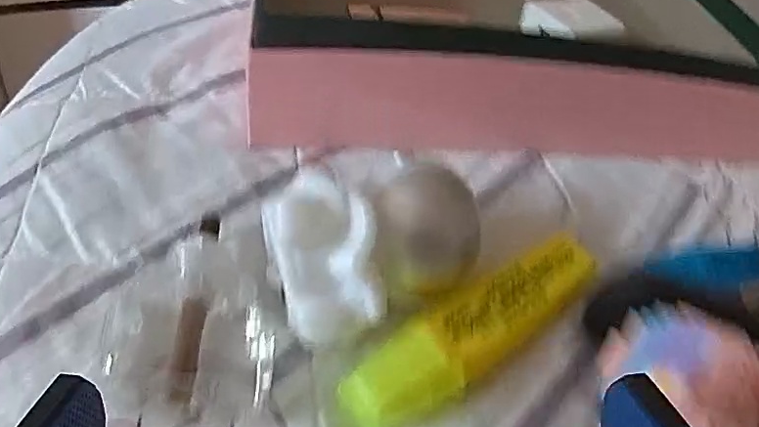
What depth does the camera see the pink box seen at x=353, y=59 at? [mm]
220
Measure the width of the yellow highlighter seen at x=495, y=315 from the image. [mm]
26
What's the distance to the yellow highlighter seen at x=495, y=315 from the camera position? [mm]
177
